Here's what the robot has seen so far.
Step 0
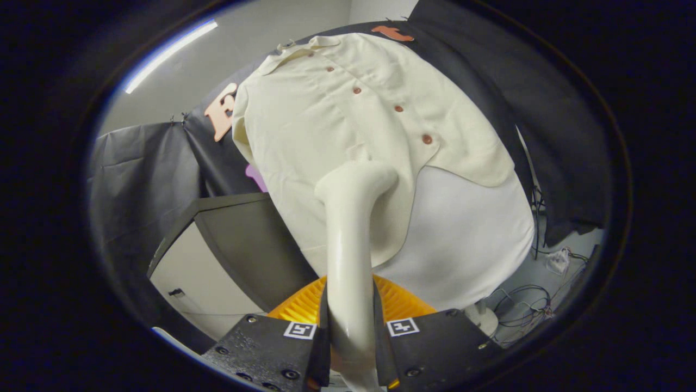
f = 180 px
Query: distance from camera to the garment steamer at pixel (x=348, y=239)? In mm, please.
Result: 129 millimeters.
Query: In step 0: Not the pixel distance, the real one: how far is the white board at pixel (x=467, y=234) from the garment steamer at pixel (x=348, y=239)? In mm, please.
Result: 194 millimeters.
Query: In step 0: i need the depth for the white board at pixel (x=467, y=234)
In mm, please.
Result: 218 millimeters.
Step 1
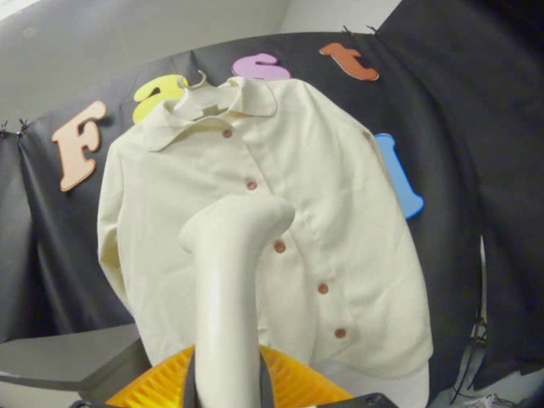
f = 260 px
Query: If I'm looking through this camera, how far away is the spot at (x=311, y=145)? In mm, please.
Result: 384 millimeters.
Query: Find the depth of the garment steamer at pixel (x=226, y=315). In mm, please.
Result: 111 millimeters.
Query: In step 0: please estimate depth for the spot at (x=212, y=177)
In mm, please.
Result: 648 millimeters.
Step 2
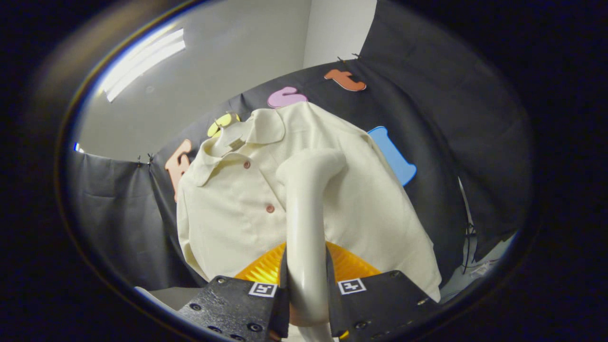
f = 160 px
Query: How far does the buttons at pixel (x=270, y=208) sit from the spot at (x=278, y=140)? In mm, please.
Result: 141 millimeters.
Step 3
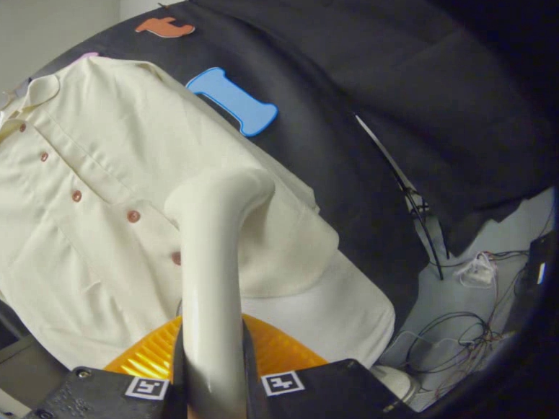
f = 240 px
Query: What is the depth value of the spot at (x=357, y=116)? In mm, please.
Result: 791 millimeters.
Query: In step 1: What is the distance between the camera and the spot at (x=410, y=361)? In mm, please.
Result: 251 millimeters.
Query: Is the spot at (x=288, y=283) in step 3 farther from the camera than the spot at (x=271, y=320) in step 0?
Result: Yes.
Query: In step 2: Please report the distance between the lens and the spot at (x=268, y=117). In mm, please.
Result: 306 millimeters.
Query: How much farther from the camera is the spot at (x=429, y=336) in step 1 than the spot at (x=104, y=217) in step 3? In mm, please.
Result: 66 millimeters.
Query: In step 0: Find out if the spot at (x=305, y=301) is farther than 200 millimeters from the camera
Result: No.
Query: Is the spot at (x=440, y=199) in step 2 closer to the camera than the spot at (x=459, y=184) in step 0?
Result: No.
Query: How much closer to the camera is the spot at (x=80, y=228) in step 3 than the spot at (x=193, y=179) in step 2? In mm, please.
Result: 84 millimeters.
